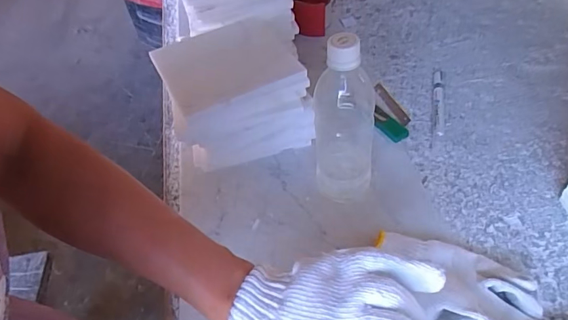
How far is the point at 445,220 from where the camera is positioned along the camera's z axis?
504 millimetres

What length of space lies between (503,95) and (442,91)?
9.0 cm

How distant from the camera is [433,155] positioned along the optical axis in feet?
1.884

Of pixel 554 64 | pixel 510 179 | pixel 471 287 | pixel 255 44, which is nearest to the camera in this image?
pixel 471 287

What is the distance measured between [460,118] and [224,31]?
35.9 cm

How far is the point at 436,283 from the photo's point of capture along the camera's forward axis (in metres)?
0.289

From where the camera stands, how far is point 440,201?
52.3 cm

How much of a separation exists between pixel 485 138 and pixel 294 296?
1.387 feet

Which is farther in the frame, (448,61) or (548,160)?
(448,61)

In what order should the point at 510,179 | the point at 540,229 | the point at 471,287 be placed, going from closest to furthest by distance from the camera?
the point at 471,287 → the point at 540,229 → the point at 510,179

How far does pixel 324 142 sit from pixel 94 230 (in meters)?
0.286

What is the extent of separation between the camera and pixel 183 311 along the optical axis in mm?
456

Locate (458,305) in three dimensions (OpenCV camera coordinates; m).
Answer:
(0.159, 0.133, 0.391)

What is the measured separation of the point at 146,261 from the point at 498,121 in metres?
0.523

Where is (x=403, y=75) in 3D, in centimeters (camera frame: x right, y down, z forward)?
(19.6, -13.9, 70.0)

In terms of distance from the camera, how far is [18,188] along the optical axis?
11.82 inches

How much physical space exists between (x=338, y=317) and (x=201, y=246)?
11.3cm

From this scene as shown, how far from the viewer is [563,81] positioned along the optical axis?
65.6cm

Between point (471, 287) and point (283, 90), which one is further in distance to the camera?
point (283, 90)

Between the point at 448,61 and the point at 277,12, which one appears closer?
the point at 277,12

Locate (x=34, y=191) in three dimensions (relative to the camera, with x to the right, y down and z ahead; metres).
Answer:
(-0.176, 0.022, 0.302)

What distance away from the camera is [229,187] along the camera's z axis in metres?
0.549

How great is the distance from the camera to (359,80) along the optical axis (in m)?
0.456
